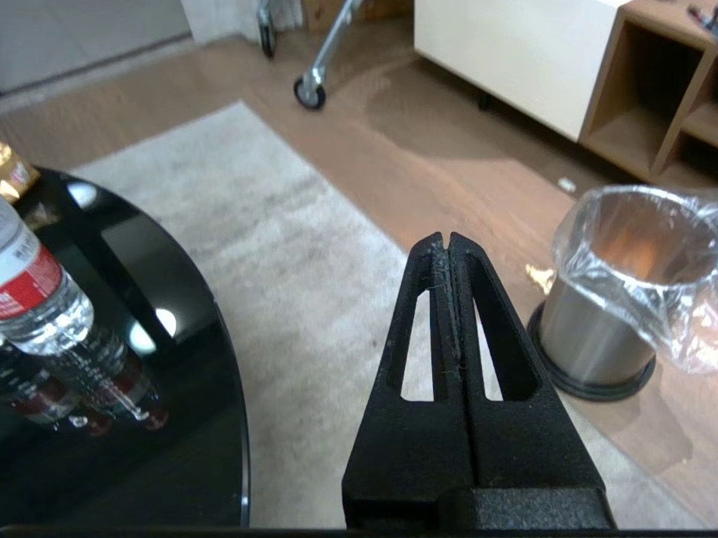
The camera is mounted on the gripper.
Would the bin at (629, 300) be farther from the viewpoint than point (289, 451)?
No.
How far away from the viewer does point (348, 34) sit? Use mm. Reply in plain English.
I'd estimate 1830 millimeters.
I want to know how far point (464, 111) is from the bin at (629, 300). Use mm. Reply in plain English.
Close to 993 millimeters.
From point (619, 388), how far is point (289, 451)? Use mm. Reply in plain English.
They're about 575 millimeters apart.
What is the true 3D distance from point (351, 253) to point (682, 80)? Use mm. Reply in plain English.
The distance is about 917 millimeters.
Distance from point (348, 34) to point (535, 246)? Use mm. Reply in plain English.
It comes to 1187 millimeters.
Given point (351, 253) and point (619, 388), return the one farther from the camera. Reply in plain English.
Point (351, 253) is further.
